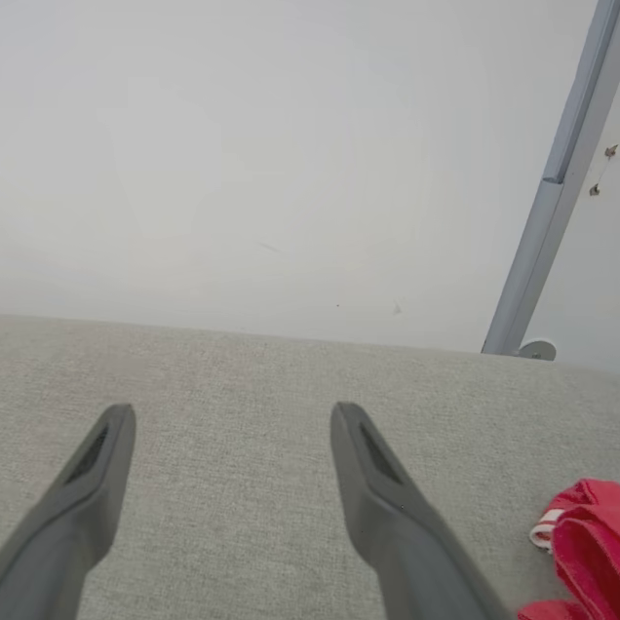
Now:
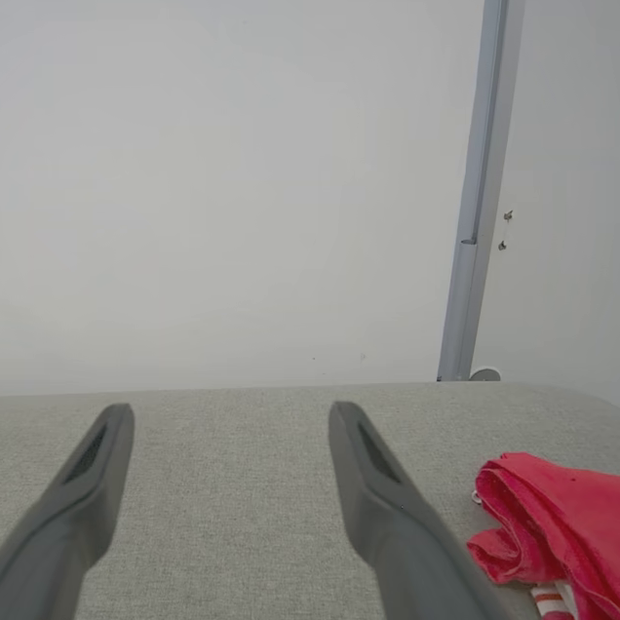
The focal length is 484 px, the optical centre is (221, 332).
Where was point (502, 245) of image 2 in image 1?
[595, 189]
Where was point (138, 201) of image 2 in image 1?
[138, 81]
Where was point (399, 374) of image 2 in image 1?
[434, 334]
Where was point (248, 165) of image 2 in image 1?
[283, 43]
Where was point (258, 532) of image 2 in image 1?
[223, 552]
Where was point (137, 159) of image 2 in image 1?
[140, 22]
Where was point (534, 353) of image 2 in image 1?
[600, 327]
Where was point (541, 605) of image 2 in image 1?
out of view
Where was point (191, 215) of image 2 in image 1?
[204, 107]
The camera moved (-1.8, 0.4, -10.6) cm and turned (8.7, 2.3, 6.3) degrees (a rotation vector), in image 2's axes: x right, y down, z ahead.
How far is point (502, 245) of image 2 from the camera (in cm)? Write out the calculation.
Match in image 1: (595, 189)
Lens distortion: too large to triangulate
Depth ~ 62.6 cm
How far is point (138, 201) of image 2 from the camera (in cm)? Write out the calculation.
Match in image 1: (138, 81)
Lens distortion: small
With the camera's turn undone = (138, 81) rotated by (-8.7, -2.3, -6.3) degrees = (102, 177)
Disparity in x = 102 - 138 = -36 px
Pixels from centre = 102 - 221 = -119 px
Depth = (focal length * move right - pixels from centre * move ahead) / disparity = (484 * (-1.8) - (-119) * (-10.6)) / (-36) = (-871.2 - 1261.4) / (-36) = -2132.6 / (-36) = 59.2 cm
